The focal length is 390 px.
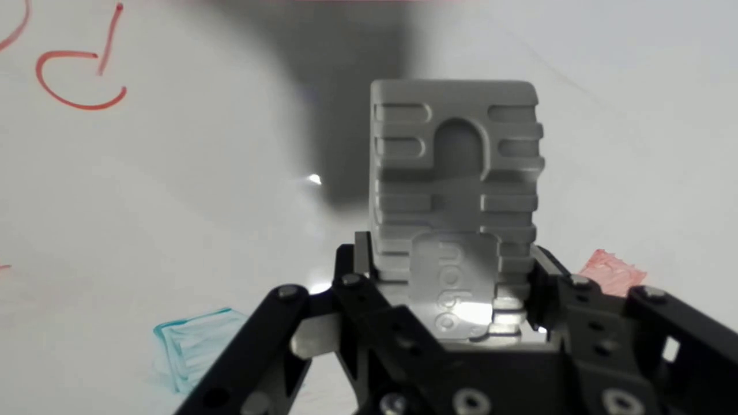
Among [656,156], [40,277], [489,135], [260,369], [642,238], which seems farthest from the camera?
[642,238]

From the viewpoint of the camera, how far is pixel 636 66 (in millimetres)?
261

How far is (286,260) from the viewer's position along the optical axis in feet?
0.856

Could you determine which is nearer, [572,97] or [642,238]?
[572,97]

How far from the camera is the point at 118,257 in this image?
0.786ft

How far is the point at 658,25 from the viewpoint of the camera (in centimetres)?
25.4

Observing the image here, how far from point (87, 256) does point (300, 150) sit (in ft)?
0.466

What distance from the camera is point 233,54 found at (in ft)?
0.711

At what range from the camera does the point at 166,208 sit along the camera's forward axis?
9.30 inches

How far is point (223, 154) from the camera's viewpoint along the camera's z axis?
0.232 metres

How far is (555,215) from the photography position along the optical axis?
0.940ft

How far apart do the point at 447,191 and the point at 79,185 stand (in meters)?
0.209

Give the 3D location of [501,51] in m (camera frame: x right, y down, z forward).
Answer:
(0.085, -0.095, 0.241)

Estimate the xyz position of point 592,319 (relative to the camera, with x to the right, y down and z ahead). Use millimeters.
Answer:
(56, 27, 96)

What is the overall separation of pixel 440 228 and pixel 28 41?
0.223 m

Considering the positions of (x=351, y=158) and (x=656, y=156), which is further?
(x=656, y=156)

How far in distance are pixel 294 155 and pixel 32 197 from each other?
14.7cm

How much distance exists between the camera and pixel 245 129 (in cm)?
23.0

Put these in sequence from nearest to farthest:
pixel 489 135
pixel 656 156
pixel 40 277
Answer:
pixel 489 135, pixel 40 277, pixel 656 156

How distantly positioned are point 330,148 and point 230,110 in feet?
0.201

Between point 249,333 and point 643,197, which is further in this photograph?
point 643,197

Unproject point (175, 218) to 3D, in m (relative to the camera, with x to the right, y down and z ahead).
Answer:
(-0.113, 0.007, 0.239)

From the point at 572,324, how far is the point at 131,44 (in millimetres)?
234
